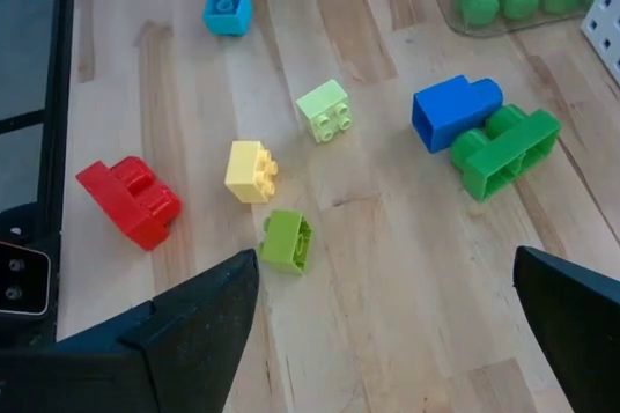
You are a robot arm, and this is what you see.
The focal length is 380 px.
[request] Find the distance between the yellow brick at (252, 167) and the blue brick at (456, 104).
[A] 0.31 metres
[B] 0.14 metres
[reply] B
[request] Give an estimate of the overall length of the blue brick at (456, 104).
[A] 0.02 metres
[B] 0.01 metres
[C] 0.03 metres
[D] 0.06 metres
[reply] D
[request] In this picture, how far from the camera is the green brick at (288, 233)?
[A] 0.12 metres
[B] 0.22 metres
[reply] B
